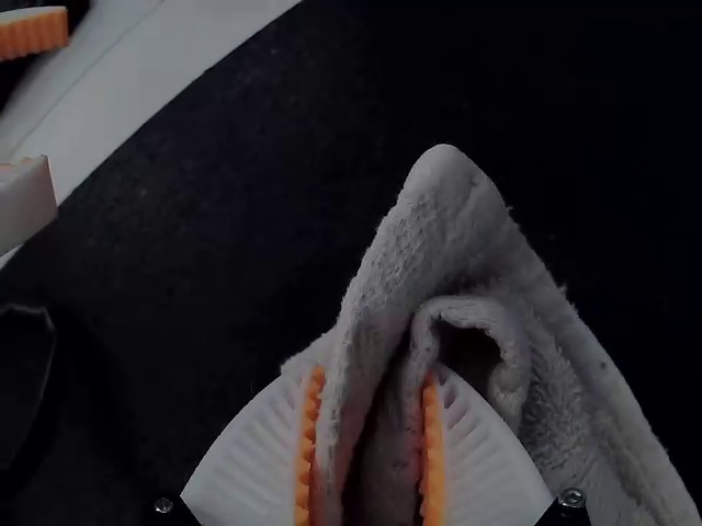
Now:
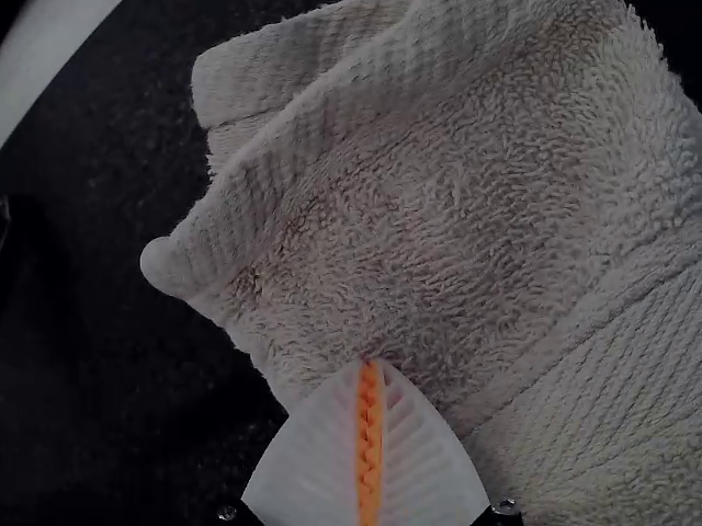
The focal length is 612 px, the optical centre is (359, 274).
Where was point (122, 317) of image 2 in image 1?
[177, 427]
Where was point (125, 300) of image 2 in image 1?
[179, 414]
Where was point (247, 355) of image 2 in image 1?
hidden
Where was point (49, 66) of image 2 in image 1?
[64, 176]
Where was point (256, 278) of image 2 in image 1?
hidden
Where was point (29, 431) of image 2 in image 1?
[79, 510]
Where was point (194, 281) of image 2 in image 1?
hidden
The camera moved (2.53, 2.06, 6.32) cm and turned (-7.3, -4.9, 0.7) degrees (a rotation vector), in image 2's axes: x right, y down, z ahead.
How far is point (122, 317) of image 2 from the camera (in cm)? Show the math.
In image 1: (177, 427)
Lens distortion: too large to triangulate
Depth by eye ~ 19.6 cm
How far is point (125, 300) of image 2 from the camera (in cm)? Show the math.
In image 1: (179, 414)
Lens distortion: too large to triangulate
Depth by eye ~ 19.7 cm
